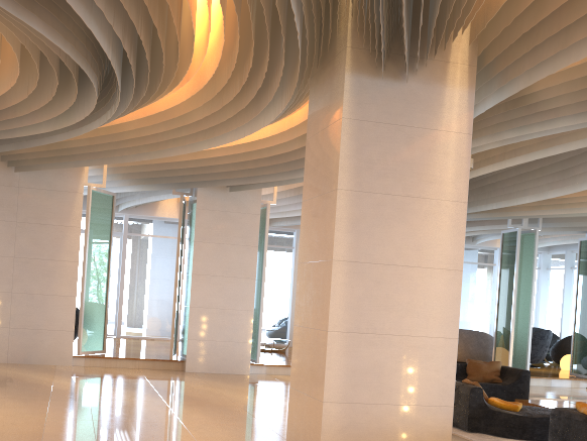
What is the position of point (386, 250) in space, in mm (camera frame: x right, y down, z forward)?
(834, 271, 7975)

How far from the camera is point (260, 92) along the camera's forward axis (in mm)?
10309

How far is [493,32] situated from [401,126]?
111 cm

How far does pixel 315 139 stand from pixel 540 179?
7.02 metres

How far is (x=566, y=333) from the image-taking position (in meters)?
25.7

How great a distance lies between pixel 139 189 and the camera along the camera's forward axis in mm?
18386

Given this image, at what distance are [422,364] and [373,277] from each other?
919 mm

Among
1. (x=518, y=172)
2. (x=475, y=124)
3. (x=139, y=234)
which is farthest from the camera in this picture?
(x=139, y=234)

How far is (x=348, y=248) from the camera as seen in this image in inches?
311

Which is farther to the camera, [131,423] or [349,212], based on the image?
[131,423]

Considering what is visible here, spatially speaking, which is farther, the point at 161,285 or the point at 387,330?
the point at 161,285

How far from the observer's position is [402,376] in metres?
7.93

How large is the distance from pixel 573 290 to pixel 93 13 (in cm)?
2116

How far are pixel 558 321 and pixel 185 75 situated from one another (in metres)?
19.1

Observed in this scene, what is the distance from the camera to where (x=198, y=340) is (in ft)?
56.0

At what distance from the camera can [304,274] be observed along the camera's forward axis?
877 centimetres

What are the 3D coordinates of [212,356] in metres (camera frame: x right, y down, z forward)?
(-1.56, 2.62, 17.11)

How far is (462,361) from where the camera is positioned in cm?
2160

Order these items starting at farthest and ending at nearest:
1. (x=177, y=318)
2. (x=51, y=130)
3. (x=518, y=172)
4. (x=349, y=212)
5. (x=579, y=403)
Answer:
1. (x=177, y=318)
2. (x=518, y=172)
3. (x=51, y=130)
4. (x=579, y=403)
5. (x=349, y=212)

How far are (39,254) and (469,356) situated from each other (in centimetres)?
1043

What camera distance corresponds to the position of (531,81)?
782 centimetres

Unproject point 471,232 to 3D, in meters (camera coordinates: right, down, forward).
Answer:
(4.63, 0.31, 23.17)

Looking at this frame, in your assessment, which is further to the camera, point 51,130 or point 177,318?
point 177,318
